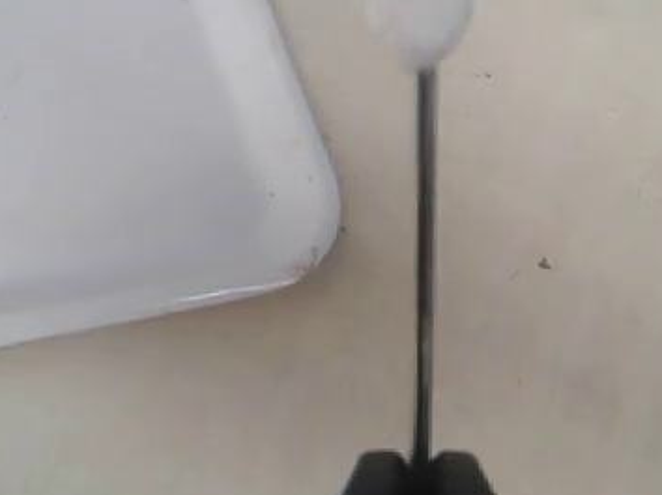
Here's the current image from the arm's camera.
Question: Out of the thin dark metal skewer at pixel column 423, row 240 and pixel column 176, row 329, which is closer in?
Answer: pixel column 176, row 329

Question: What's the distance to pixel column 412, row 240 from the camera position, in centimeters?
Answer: 27.4 centimeters

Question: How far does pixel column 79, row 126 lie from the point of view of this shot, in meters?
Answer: 0.240 meters

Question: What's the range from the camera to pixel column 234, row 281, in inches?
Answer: 9.2 inches

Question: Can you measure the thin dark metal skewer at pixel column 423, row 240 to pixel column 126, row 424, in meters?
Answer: 0.105 meters

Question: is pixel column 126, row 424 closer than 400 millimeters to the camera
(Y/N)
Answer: Y

